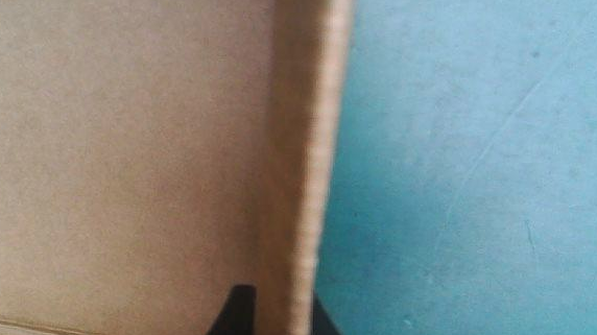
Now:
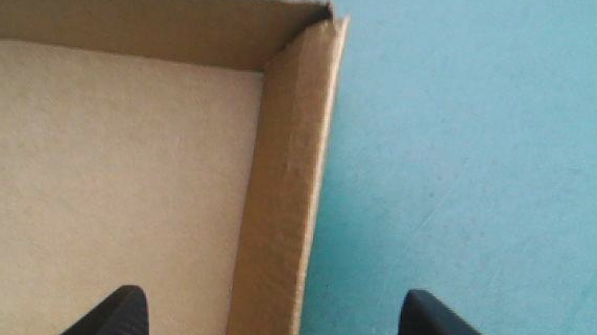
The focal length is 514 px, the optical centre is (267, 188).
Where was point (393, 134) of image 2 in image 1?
out of view
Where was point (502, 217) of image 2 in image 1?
out of view
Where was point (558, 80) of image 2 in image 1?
out of view
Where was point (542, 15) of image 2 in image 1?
out of view
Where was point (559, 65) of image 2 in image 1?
out of view
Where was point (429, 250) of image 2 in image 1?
[527, 151]
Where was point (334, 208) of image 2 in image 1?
[365, 87]
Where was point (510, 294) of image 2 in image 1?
out of view
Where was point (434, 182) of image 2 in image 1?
[543, 30]
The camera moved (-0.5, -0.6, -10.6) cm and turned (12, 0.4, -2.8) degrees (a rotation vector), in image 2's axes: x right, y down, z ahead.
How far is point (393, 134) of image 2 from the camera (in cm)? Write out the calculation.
Match in image 1: out of view, so can't triangulate
Depth ≈ 26.4 cm
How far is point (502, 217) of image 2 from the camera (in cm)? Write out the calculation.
Match in image 1: out of view, so can't triangulate
Depth ≈ 25.7 cm
